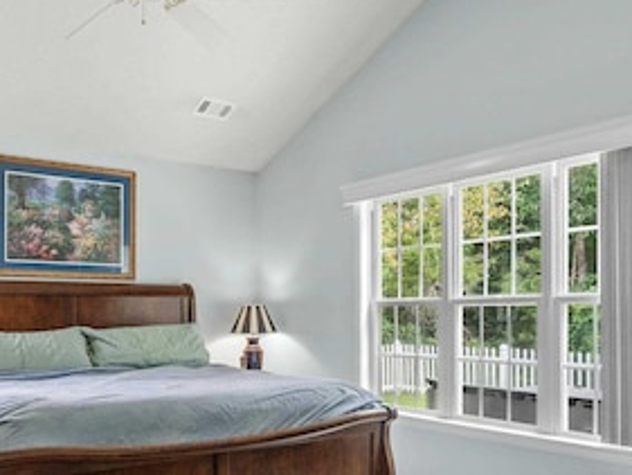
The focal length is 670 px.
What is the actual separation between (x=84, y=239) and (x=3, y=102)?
1.17m

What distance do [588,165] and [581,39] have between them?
68 centimetres

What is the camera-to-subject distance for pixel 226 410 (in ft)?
10.0

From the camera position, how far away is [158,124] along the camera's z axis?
5.26 m

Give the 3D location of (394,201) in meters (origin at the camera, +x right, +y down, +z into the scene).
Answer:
(0.55, -0.24, 5.04)

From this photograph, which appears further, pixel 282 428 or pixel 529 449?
pixel 529 449

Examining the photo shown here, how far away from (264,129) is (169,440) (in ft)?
11.0

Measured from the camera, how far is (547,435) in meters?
3.91

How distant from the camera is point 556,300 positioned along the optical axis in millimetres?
4023

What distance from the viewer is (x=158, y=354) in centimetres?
482

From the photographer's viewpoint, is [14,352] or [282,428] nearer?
[282,428]

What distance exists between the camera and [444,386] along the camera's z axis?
4.55 meters

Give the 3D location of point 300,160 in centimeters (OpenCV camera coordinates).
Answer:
(-15, -62, 579)

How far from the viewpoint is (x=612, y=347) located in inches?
144

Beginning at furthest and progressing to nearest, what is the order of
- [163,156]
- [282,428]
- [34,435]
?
[163,156]
[282,428]
[34,435]

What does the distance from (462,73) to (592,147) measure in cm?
109

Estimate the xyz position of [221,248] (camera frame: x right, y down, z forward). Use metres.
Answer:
(-0.85, 0.11, 5.94)

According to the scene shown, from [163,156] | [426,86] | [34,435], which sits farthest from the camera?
[163,156]

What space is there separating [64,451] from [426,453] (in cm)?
275

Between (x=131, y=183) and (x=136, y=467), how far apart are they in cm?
316

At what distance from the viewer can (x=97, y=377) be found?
401 cm

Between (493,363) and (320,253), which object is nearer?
(493,363)

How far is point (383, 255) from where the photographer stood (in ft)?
16.8
